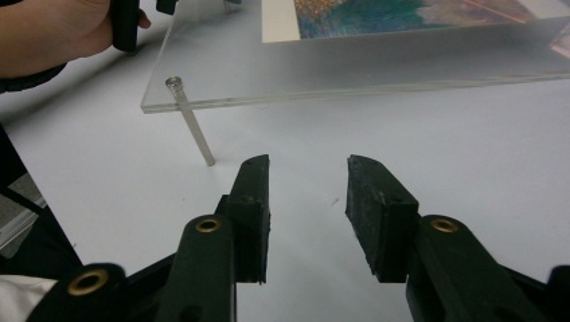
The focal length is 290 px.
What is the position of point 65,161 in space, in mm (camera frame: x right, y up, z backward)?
(-191, -1, -253)

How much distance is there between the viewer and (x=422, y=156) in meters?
0.169

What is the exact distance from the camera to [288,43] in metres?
0.172

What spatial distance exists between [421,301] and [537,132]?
15.4 cm

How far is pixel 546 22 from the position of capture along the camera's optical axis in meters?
0.157

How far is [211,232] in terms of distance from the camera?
0.217ft

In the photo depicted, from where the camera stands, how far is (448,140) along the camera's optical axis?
0.172 meters

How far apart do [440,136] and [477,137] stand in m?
0.020

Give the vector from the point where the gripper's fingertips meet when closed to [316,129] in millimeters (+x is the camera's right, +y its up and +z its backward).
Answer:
(13, 28, -89)

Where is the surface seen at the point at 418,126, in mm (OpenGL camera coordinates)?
(84, 21, -182)

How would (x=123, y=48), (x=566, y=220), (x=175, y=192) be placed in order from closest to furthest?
(x=566, y=220) → (x=175, y=192) → (x=123, y=48)

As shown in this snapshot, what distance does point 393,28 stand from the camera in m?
0.174

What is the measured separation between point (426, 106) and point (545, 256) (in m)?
0.103

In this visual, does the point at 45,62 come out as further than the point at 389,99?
Yes

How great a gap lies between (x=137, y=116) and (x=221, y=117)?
0.089 metres

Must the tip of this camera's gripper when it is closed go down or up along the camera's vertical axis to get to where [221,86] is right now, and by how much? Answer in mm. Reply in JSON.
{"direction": "up", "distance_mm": 45}

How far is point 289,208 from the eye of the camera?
16.9 centimetres

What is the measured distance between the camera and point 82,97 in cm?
31.5

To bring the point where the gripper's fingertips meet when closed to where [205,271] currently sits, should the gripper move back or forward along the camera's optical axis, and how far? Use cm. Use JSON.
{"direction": "back", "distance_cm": 5.8}

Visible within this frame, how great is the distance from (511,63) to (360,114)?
84 mm

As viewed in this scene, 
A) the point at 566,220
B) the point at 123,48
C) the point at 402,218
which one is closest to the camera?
the point at 402,218

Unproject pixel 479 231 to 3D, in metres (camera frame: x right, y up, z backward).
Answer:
(0.092, -0.034, -0.137)

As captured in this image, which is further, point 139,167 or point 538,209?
point 139,167

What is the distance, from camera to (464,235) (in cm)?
6.4

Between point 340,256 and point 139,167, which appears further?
point 139,167

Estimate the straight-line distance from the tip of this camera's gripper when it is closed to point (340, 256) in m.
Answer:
0.056
